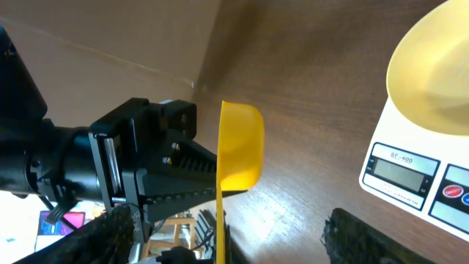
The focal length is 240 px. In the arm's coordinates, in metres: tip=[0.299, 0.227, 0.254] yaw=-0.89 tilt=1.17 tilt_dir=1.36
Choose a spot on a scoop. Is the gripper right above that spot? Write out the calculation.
Scoop: pixel (239, 157)
Spot straight below the gripper: (452, 224)
Offset right in the image ≈ -0.031 m
Offset up in the image ≈ 0.037 m
Image right, in the arm's axes = (cos(yaw), sin(yaw)) = (cos(-0.89), sin(-0.89)) = (0.629, -0.777)
Image up, in the arm's axes = (-sin(yaw), cos(yaw)) = (0.777, 0.629)
Move = offset right · image right + offset up · image up = -0.031 · (0.629, -0.777) + 0.037 · (0.777, 0.629) = (0.009, 0.047) m
Target = tip + move = (0.299, 0.227) + (0.009, 0.047) = (0.308, 0.274) m
Distance to move = √(0.009² + 0.047²) = 0.048 m
Lined up (within 0.02 m)? 0.048 ≥ 0.02, so no
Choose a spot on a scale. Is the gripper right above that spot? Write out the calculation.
Scale: pixel (414, 174)
Spot straight below the gripper: (452, 224)
Offset right in the image ≈ -0.017 m
Offset up in the image ≈ 0.049 m
Image right, in the arm's axes = (cos(yaw), sin(yaw)) = (cos(-0.89), sin(-0.89)) = (0.629, -0.777)
Image up, in the arm's axes = (-sin(yaw), cos(yaw)) = (0.777, 0.629)
Move = offset right · image right + offset up · image up = -0.017 · (0.629, -0.777) + 0.049 · (0.777, 0.629) = (0.027, 0.044) m
Target = tip + move = (0.299, 0.227) + (0.027, 0.044) = (0.326, 0.271) m
Distance to move = √(0.027² + 0.044²) = 0.052 m
Lined up (within 0.02 m)? 0.052 ≥ 0.02, so no
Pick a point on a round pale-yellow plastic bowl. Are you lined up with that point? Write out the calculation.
Round pale-yellow plastic bowl: pixel (427, 80)
Spot straight below the gripper: (452, 224)
Offset right in the image ≈ 0.025 m (as if seen from straight overhead; perspective puts the point's pixel left of the landing spot)
Offset up in the image ≈ 0.136 m
Image right, in the arm's axes = (cos(yaw), sin(yaw)) = (cos(-0.89), sin(-0.89)) = (0.629, -0.777)
Image up, in the arm's axes = (-sin(yaw), cos(yaw)) = (0.777, 0.629)
Move = offset right · image right + offset up · image up = 0.025 · (0.629, -0.777) + 0.136 · (0.777, 0.629) = (0.121, 0.066) m
Target = tip + move = (0.299, 0.227) + (0.121, 0.066) = (0.420, 0.293) m
Distance to move = √(0.121² + 0.066²) = 0.138 m
Lined up (within 0.02 m)? 0.138 ≥ 0.02, so no
